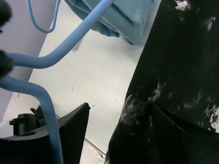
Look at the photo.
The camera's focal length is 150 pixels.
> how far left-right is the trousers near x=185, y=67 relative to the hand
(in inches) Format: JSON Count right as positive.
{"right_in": 3}
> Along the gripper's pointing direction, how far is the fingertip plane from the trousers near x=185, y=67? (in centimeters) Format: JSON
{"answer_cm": 4}
